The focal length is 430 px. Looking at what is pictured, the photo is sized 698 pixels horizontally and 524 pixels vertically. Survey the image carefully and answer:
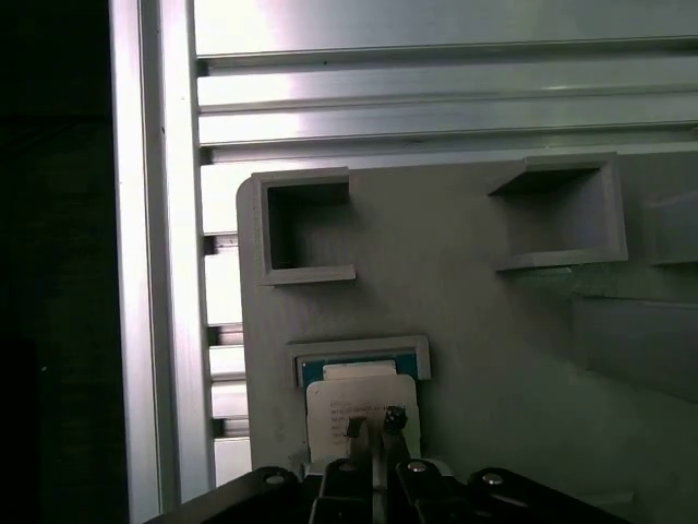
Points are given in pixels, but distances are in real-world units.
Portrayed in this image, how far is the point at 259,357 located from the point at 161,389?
47mm

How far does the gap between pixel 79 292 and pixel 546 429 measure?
110.3cm

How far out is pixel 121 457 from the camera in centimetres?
100.0

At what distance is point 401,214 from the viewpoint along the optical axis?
0.186m

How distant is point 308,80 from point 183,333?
125 millimetres

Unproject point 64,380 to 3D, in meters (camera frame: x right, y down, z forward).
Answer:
(-0.666, 0.265, 1.008)

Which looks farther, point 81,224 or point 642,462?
point 81,224

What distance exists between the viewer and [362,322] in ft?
0.603

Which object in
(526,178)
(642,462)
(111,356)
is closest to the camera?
(526,178)

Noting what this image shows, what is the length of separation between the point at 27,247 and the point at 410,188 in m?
1.149

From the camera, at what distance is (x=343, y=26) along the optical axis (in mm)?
194

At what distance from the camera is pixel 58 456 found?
1.001 m

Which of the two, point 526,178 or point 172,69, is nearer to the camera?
point 526,178

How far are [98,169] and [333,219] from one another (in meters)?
1.048

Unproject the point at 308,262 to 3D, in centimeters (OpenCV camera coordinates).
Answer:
(-1.7, -0.2, 18.5)

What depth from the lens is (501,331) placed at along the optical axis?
184mm

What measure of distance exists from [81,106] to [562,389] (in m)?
1.196

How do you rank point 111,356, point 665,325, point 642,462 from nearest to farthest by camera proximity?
1. point 665,325
2. point 642,462
3. point 111,356

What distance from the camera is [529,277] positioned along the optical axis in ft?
0.608

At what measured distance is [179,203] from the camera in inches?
7.49

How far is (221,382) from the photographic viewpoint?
0.189 m

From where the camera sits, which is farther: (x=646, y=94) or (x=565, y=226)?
(x=646, y=94)

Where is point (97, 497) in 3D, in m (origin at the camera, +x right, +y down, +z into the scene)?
(-0.584, 0.535, 0.997)
